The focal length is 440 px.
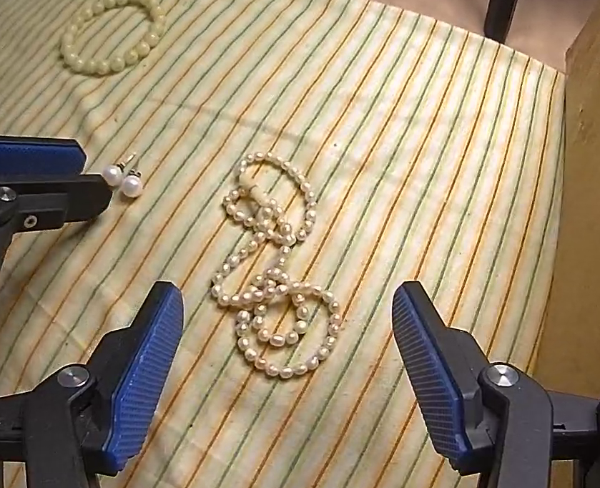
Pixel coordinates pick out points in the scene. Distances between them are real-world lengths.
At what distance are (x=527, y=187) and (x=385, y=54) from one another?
9.3 cm

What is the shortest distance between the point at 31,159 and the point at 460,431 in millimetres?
158

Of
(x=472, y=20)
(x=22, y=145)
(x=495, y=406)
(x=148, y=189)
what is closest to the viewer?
(x=495, y=406)

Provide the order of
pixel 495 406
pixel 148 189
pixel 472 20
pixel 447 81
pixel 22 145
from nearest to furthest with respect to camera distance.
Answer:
pixel 495 406, pixel 22 145, pixel 148 189, pixel 447 81, pixel 472 20

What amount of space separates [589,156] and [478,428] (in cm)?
12.0

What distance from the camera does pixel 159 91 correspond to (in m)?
0.18

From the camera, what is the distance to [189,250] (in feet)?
0.52

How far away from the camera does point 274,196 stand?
0.555 feet

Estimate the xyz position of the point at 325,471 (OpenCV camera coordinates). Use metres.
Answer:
(0.009, 0.077, 0.134)

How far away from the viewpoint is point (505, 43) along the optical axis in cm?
21.9

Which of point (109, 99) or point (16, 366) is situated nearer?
point (16, 366)

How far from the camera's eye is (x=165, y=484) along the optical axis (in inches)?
5.11

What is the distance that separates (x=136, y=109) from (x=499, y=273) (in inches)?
6.67

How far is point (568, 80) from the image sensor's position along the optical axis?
0.18 m

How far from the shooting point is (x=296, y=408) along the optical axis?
142 millimetres

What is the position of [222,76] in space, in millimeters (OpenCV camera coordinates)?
(-36, -75, 188)

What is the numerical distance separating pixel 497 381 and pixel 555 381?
6.1 centimetres

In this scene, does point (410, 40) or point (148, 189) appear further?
point (410, 40)

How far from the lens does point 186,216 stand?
0.537 ft

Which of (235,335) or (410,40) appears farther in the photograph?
(410,40)

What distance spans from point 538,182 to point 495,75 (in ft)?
0.21

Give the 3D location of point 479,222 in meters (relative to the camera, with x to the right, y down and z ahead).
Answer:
(0.072, -0.007, 0.168)

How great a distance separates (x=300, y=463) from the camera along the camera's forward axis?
0.14 metres
